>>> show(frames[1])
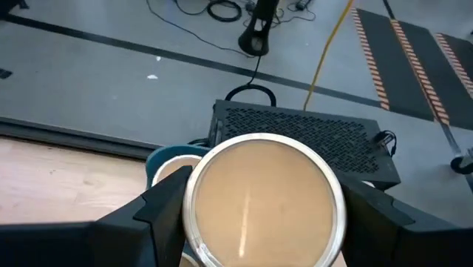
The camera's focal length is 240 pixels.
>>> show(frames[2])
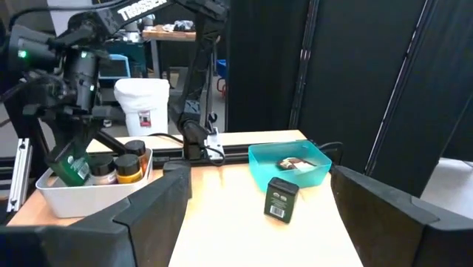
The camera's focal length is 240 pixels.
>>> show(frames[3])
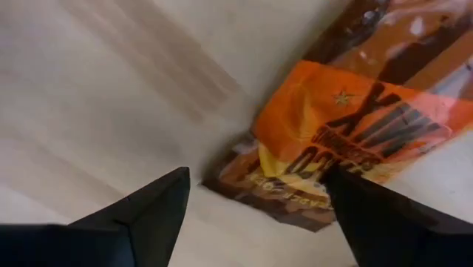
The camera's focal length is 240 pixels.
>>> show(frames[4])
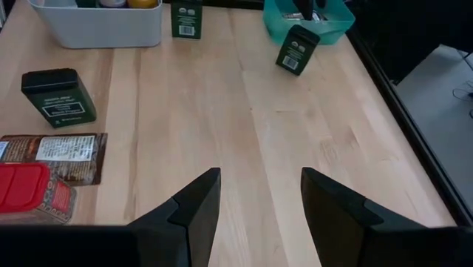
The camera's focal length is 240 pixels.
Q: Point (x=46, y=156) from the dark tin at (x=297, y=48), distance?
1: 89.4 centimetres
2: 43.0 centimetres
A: 2
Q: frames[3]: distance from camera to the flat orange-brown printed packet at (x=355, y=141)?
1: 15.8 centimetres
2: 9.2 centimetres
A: 2
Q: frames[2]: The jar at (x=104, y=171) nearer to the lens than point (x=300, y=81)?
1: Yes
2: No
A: 1
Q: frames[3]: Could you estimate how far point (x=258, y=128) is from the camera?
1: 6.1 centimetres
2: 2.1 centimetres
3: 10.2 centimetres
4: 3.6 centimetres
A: 3
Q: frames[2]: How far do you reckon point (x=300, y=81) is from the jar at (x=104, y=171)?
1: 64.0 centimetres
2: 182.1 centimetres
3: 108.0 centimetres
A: 3
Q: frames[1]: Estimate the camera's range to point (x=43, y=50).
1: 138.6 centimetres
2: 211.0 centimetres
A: 1
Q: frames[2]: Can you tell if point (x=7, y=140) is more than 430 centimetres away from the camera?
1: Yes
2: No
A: 2
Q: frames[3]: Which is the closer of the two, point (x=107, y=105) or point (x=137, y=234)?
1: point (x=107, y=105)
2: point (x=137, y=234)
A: 2
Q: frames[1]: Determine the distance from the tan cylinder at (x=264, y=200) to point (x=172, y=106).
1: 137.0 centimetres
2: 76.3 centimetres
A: 1
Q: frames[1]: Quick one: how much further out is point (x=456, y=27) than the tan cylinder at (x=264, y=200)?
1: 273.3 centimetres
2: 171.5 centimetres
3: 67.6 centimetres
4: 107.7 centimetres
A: 1
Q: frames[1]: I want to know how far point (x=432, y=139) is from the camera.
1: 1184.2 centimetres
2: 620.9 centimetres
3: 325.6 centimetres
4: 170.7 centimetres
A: 4
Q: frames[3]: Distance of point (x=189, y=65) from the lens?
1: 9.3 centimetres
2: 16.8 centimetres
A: 1
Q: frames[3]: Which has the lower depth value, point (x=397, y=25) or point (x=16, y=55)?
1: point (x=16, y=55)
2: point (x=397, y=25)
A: 2
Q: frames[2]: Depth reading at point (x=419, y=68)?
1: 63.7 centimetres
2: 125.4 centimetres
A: 2
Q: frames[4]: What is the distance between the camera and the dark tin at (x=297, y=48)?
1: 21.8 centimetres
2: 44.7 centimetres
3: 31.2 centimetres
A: 2
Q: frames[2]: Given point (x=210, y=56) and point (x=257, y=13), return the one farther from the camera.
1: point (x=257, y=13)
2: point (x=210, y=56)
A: 1
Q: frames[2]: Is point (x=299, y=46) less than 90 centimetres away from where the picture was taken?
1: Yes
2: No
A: 2
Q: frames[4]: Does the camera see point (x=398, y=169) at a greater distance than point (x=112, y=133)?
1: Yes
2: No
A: 1
